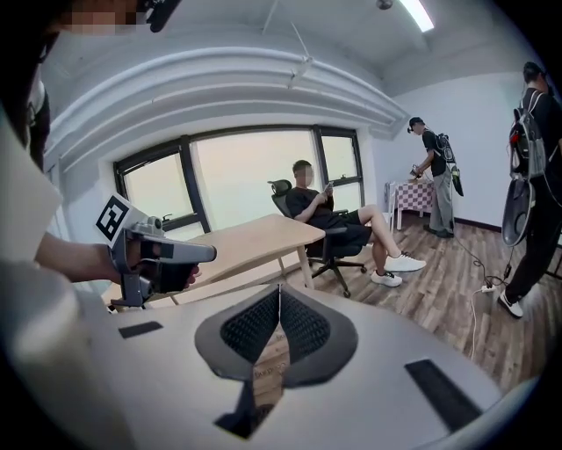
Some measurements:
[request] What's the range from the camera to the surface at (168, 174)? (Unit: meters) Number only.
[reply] 1.078
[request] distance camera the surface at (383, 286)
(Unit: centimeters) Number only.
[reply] 98.9
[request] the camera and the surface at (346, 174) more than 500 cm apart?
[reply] no
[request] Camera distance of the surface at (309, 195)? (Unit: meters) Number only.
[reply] 1.193
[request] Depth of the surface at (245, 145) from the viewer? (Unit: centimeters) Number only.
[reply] 134.5
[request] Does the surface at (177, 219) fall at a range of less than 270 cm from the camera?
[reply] yes
